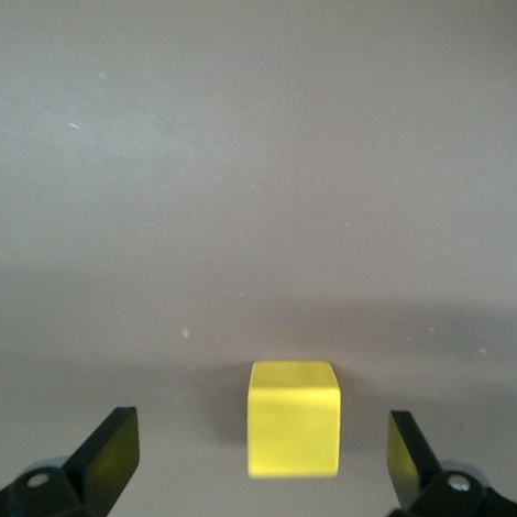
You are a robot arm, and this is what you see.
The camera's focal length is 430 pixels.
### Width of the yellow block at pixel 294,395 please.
Roughly 4.9 cm.

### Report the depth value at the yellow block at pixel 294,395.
Looks like 22.6 cm.

